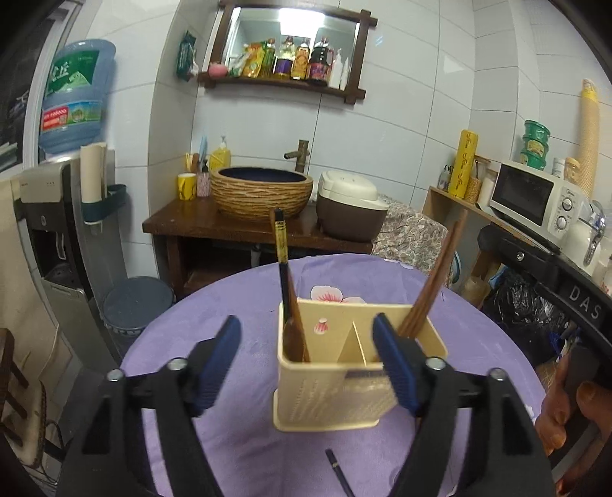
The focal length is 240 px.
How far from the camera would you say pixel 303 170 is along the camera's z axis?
0.998 metres

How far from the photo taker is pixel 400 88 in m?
0.888

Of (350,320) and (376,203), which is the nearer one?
(350,320)

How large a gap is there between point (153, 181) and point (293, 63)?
2.442 ft

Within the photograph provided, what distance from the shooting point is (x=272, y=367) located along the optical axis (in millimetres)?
295

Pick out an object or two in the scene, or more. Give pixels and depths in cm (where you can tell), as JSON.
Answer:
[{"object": "brown ribbed basin", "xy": [262, 193], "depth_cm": 68.1}, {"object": "loose black chopstick", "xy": [340, 474]}, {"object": "gold band", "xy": [282, 260]}, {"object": "white microwave", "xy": [536, 195]}, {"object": "cream plastic two-compartment utensil holder", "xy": [329, 382], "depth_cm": 15.6}, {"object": "cream-and-brown rice cooker", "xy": [350, 208], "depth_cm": 66.8}]

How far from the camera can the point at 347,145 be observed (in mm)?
1027

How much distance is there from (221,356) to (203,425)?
8.15 inches

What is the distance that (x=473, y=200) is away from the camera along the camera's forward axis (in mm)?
940

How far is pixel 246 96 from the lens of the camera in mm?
867

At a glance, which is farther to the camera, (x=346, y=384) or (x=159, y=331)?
(x=159, y=331)

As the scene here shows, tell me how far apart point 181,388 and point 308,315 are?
6.00 inches

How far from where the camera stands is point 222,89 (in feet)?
2.729

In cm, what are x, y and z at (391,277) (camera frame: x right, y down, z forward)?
(20.3, 5.1, 53.7)

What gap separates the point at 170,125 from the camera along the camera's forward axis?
0.688m

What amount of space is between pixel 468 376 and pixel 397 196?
124.4 centimetres

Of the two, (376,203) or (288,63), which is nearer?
(376,203)

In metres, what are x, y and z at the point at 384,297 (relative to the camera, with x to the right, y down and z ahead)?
(0.166, 0.087, 0.475)
